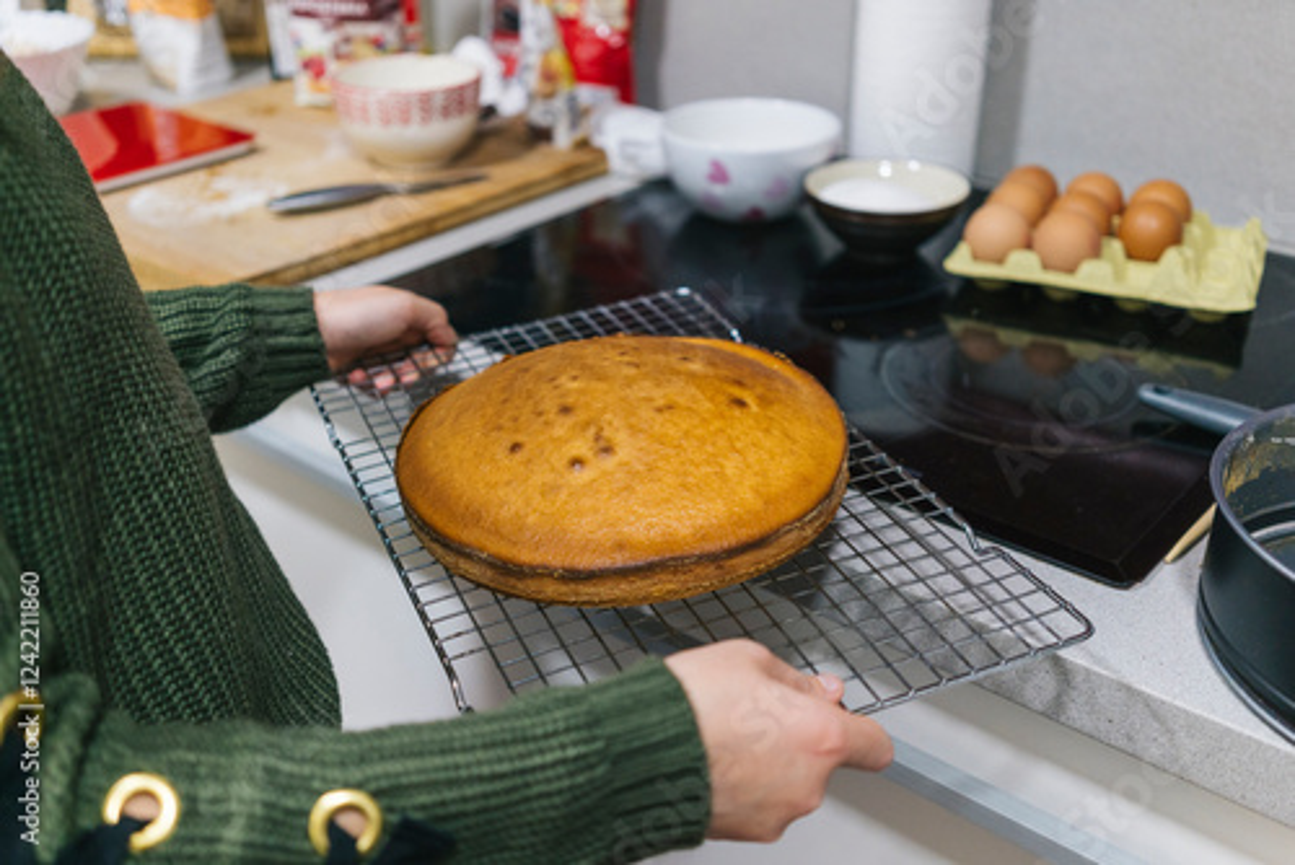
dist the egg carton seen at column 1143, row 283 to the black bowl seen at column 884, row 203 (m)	0.22
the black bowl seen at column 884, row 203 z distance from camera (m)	1.42
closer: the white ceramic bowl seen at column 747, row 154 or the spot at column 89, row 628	spot at column 89, row 628
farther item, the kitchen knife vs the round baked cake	kitchen knife
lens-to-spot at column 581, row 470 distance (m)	1.04
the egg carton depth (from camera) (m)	1.31
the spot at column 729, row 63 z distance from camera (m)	1.70
